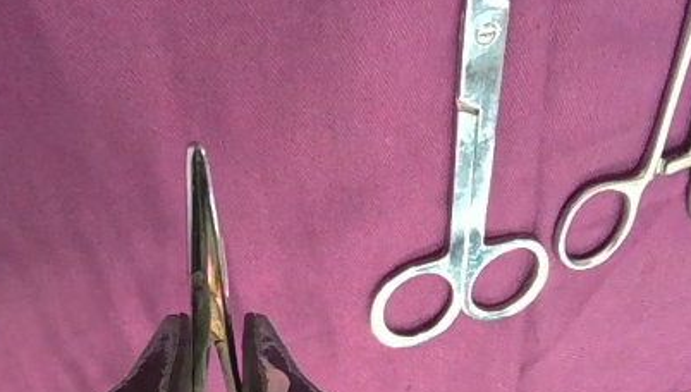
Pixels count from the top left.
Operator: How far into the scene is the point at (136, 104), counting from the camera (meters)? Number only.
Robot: 0.143
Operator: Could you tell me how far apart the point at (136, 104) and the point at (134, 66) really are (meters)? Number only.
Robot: 0.008
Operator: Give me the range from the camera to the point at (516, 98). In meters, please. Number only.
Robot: 0.184
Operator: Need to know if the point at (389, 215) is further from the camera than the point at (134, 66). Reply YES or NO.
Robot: YES
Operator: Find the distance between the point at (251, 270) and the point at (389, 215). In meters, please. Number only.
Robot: 0.036
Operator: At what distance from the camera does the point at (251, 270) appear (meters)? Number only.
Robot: 0.176
